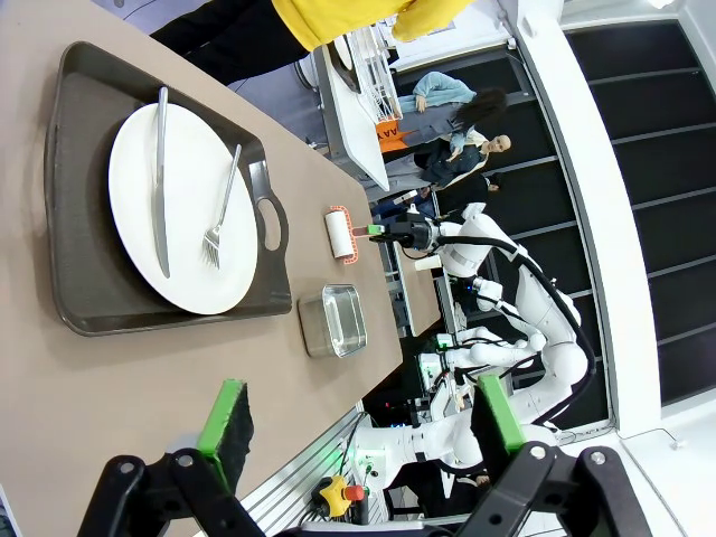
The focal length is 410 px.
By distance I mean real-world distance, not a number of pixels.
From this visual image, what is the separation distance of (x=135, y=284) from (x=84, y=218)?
83mm

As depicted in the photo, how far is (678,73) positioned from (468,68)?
283.3 centimetres

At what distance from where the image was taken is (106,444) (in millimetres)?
277

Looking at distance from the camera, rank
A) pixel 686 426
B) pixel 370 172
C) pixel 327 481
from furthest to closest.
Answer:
1. pixel 686 426
2. pixel 370 172
3. pixel 327 481

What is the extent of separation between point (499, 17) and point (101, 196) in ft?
17.586

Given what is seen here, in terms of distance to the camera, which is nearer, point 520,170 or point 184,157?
point 184,157

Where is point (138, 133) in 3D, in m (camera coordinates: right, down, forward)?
(-0.229, -0.148, 0.366)

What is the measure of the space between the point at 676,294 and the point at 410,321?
3.805 meters

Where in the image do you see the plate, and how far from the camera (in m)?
(179, 212), 0.425 m

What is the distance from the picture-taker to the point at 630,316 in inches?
151.62

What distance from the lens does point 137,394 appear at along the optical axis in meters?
0.327

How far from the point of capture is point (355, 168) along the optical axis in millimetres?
1440

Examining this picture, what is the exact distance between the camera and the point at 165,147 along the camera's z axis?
0.408m

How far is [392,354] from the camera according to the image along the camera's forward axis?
3.842 ft

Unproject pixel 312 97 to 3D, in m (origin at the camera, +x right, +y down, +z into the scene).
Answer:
(-0.385, -1.534, 3.293)

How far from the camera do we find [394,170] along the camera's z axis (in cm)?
356.6

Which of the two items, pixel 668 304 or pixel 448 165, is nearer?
pixel 448 165

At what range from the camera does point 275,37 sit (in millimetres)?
1001
